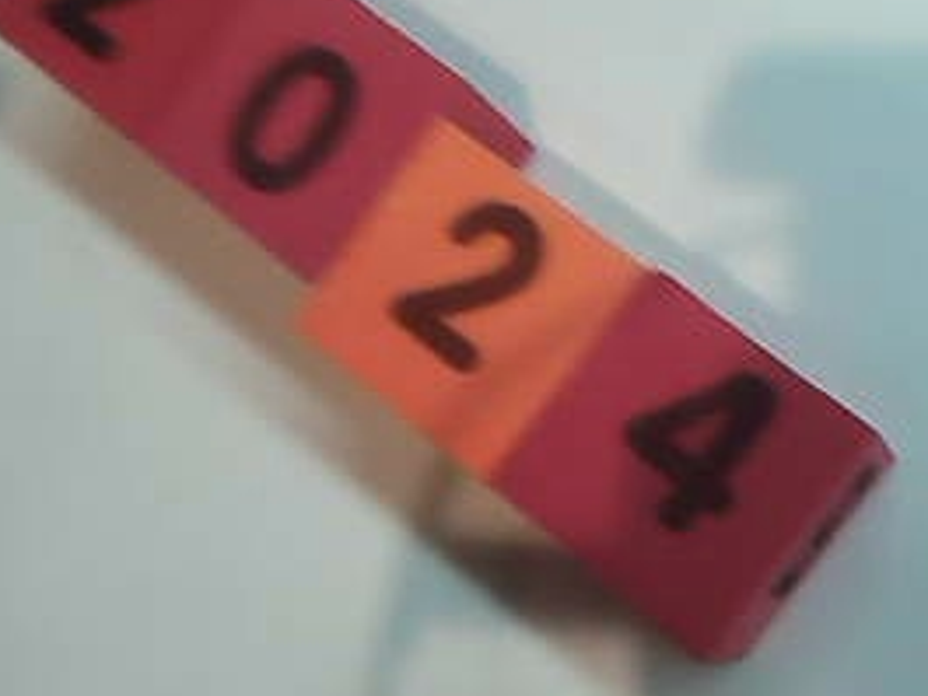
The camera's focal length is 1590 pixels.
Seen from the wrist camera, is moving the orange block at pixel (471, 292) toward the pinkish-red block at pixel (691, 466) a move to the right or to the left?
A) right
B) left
A)
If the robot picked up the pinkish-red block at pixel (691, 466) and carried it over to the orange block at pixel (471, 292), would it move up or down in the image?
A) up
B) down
A)
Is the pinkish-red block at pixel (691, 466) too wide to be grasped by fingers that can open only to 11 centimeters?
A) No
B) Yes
A)
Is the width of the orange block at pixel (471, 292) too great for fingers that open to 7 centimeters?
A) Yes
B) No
B)
